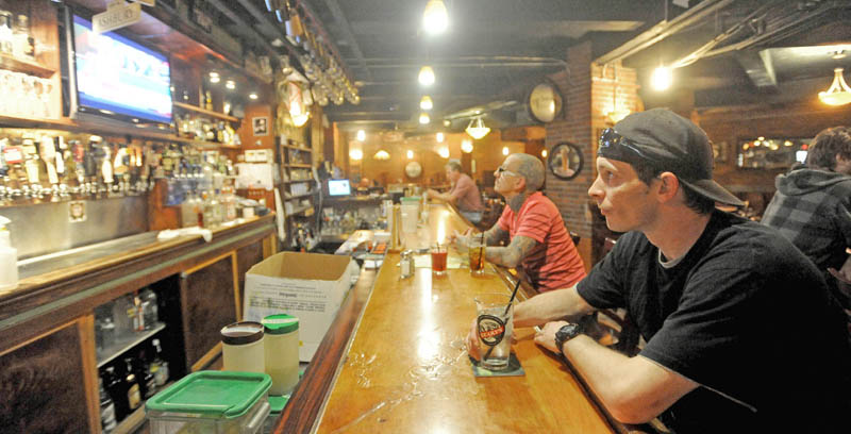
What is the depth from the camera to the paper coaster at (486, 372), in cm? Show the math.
Edges: (472, 371), (521, 365)
Physical size across the view: about 12.3 cm
Size in pixels = sqrt((521 - 472)^2 + (371 - 365)^2) = 49 px
Focal length: about 420 px
Distance from the camera = focal length * physical size / size in pixels = 420 * 12.3 / 49 = 105.4 cm
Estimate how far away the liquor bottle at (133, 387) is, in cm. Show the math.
Edges: (129, 358), (135, 408)
Physical size across the view: about 32.7 cm
Size in pixels = sqrt((135 - 129)^2 + (408 - 358)^2) = 50 px
Distance from the camera = focal length * physical size / size in pixels = 420 * 32.7 / 50 = 274.7 cm
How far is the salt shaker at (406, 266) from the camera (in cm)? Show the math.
Edges: (406, 250), (407, 278)
Physical size across the view: about 12.9 cm
Size in pixels = sqrt((407 - 406)^2 + (278 - 250)^2) = 28 px
Distance from the camera = focal length * physical size / size in pixels = 420 * 12.9 / 28 = 193.5 cm
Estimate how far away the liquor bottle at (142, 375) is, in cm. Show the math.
Edges: (138, 351), (149, 397)
Physical size across the view: about 32.5 cm
Size in pixels = sqrt((149 - 138)^2 + (397 - 351)^2) = 47 px
Distance from the camera = focal length * physical size / size in pixels = 420 * 32.5 / 47 = 290.4 cm
